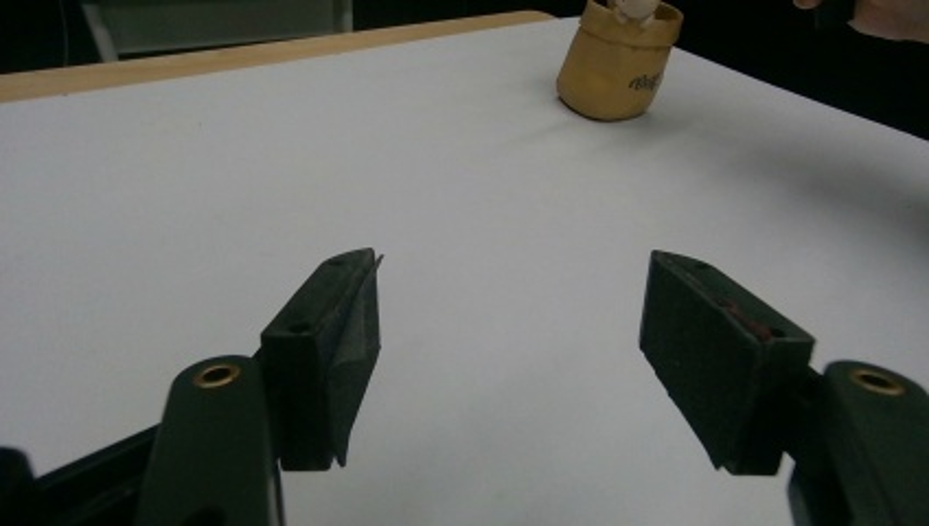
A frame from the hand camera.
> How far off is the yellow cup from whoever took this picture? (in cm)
around 35.8cm
